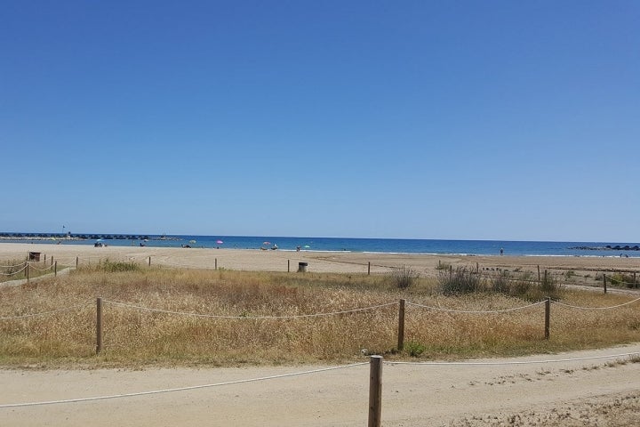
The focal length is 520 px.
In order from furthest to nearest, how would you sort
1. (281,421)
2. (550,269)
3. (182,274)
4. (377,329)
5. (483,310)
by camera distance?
(550,269) > (182,274) > (483,310) > (377,329) > (281,421)

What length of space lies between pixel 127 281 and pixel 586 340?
1770cm

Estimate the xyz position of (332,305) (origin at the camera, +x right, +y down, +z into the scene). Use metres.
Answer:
(0.36, 2.75, 15.52)

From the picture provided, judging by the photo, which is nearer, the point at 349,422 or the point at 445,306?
the point at 349,422

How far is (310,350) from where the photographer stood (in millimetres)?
10797

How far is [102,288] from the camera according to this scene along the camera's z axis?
1920 centimetres

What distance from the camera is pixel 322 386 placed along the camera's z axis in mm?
8242

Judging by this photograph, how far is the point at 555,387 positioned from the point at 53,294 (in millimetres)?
15441

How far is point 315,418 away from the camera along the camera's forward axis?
22.4ft

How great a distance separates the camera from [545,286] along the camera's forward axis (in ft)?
76.9

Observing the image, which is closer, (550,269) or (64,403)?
(64,403)

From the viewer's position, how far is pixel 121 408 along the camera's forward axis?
701cm

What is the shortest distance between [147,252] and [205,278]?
1938 inches

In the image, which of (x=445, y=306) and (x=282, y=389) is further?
(x=445, y=306)

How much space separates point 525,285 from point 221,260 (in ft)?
117

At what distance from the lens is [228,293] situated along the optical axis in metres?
19.1

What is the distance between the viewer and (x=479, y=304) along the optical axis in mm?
17141

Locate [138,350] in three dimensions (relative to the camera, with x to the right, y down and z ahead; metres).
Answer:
(-3.71, 2.79, 10.59)

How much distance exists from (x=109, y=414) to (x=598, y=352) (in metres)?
10.1

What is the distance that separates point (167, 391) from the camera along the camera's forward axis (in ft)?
25.5

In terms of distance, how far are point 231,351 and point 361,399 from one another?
154 inches

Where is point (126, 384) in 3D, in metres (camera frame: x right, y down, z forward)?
(-3.07, 2.71, 8.22)

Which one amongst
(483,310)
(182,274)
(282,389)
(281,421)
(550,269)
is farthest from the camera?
(550,269)
